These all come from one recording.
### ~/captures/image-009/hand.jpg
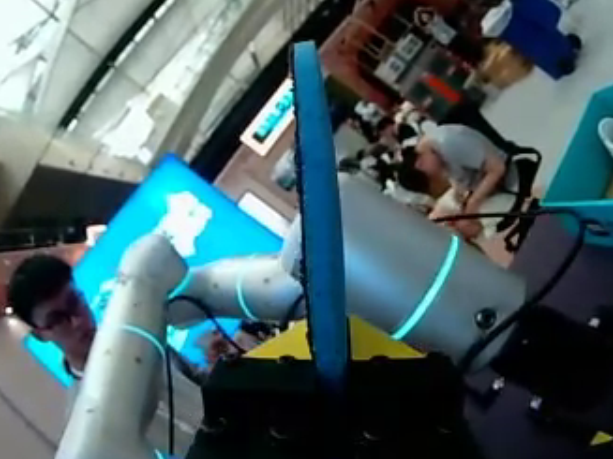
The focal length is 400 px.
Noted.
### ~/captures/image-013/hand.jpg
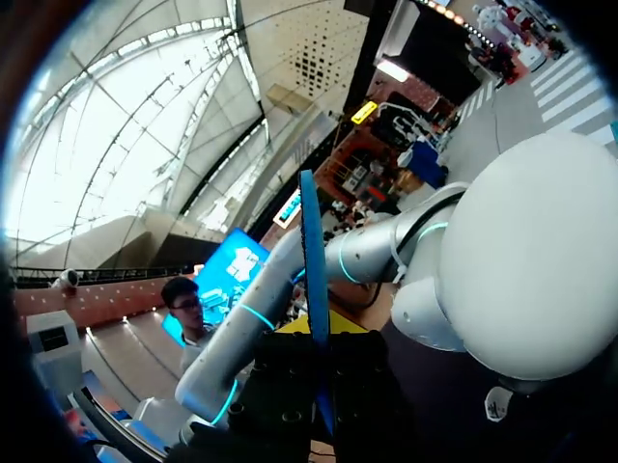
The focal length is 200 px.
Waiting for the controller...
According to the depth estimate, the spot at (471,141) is 2.73 metres from the camera.
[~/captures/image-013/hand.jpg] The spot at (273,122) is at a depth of 5.82 metres.
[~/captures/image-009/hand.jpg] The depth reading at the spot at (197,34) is 5.72 metres.
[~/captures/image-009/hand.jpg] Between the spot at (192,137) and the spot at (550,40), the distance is 5.56 metres.
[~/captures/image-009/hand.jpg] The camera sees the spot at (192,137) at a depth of 6.43 metres.
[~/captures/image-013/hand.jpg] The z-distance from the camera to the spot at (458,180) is 2.65 metres.
